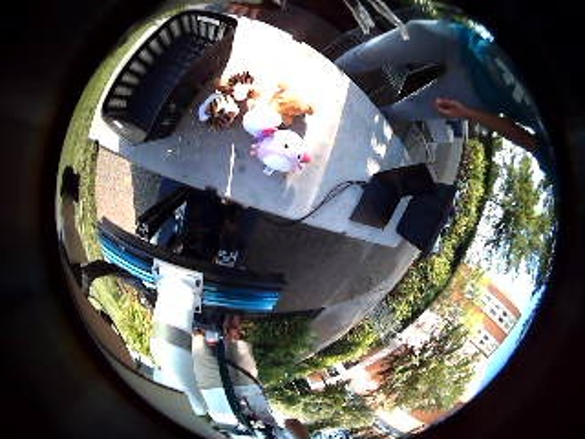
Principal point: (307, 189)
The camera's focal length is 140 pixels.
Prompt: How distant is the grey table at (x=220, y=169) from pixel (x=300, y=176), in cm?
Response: 25.8cm.

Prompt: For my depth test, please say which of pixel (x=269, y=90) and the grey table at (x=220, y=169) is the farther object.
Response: The grey table at (x=220, y=169).

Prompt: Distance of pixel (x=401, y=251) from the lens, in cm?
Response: 230.9cm.

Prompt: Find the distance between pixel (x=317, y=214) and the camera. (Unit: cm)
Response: 56.1cm.

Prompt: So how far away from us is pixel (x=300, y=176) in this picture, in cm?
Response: 46.7cm.

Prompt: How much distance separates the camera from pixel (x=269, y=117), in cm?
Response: 28.4cm.

